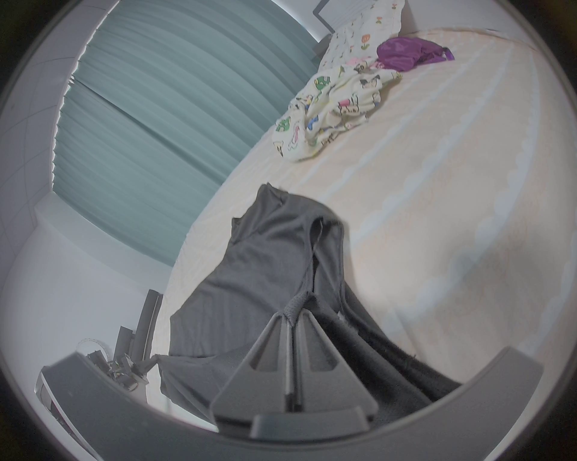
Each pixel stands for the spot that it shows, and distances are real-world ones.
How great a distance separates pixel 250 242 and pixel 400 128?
28.6 cm

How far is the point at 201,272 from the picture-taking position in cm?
41.8

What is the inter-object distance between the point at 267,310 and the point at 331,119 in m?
0.294

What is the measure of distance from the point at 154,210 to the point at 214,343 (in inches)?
79.48

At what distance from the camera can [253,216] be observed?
0.957 feet

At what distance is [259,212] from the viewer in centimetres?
28.3

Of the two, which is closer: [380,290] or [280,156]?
[380,290]

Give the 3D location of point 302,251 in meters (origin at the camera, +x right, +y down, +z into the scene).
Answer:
(0.015, 0.022, 0.163)

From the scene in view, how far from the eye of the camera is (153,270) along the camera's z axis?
183.5 centimetres

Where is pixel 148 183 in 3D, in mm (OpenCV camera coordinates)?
(-1506, -503, 1285)

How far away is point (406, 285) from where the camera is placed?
8.9 cm

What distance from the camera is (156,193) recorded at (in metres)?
1.381

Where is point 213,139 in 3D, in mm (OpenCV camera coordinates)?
(-687, -836, 1215)

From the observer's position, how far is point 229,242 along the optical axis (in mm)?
321

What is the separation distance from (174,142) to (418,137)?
67.90 inches

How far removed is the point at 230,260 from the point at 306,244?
0.197m

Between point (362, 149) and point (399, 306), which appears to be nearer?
point (399, 306)

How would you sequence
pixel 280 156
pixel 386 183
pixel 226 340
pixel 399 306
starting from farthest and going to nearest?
pixel 280 156 > pixel 226 340 > pixel 386 183 > pixel 399 306

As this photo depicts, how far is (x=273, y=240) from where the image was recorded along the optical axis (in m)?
0.219

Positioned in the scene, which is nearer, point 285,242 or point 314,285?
point 314,285

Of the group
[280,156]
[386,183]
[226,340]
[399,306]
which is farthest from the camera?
[280,156]

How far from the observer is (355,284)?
118 millimetres

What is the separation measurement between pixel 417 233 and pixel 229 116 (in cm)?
155.9
